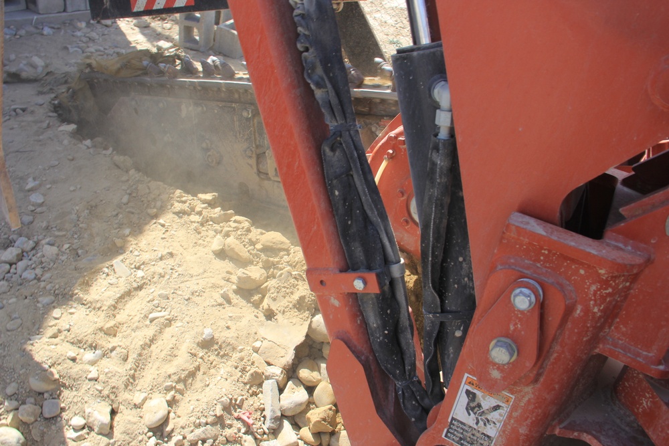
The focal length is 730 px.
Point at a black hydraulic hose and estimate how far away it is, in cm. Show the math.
Location: (434, 253)
Endpoints: (432, 401), (438, 140)
Apparent size = √((438 - 432)² + (401 - 140)²) = 261 px
Actual size ≈ 36.6 cm
Depth = focal length · actual size / apparent size = 730 · 36.6 / 261 = 102.4 cm
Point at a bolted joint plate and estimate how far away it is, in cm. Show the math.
Location: (508, 334)
Endpoints: (492, 390), (525, 278)
Apparent size = √((525 - 492)² + (390 - 278)²) = 117 px
Actual size ≈ 14.6 cm
Depth = focal length · actual size / apparent size = 730 · 14.6 / 117 = 91.1 cm
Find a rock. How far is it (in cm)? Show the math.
Location: (271, 404)
Endpoints: (269, 379), (273, 428)
Apparent size = √((273 - 269)² + (428 - 379)²) = 49 px
Actual size ≈ 11.4 cm
Depth = focal length · actual size / apparent size = 730 · 11.4 / 49 = 169.8 cm
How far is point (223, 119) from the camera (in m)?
2.500
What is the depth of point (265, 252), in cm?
218.8
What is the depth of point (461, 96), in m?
0.888
